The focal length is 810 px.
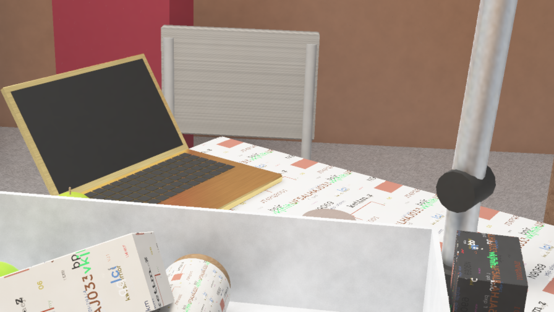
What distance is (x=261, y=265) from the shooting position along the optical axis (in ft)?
3.117

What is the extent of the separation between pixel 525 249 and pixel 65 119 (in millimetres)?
724

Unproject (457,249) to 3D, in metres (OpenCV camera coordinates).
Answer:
(0.175, 0.090, 0.782)

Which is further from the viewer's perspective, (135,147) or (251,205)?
(135,147)

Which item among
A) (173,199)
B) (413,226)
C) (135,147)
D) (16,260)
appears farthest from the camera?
(135,147)

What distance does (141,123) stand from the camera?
1.390 meters

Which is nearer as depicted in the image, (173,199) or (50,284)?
(50,284)

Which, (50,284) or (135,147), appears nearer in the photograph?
(50,284)

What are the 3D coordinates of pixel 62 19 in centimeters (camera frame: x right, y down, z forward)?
(-63.8, -40.5, 239.5)

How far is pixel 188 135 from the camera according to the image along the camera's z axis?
7.635 ft

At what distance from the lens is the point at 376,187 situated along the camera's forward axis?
134.3 cm

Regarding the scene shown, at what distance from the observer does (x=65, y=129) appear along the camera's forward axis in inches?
49.82

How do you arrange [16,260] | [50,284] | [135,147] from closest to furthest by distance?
[50,284]
[16,260]
[135,147]

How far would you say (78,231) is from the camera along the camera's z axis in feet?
3.166

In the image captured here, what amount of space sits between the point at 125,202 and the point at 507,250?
43.6 cm

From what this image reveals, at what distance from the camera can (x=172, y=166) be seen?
136.5cm

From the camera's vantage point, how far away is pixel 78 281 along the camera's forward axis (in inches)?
29.54

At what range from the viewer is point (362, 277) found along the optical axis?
0.939 metres

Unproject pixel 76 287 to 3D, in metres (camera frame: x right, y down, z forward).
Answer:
(-0.187, 0.122, 0.750)

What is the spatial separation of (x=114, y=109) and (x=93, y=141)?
0.082 meters

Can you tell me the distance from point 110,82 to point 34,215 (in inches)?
17.72

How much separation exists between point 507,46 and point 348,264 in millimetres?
308

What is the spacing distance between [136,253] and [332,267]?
0.279 m
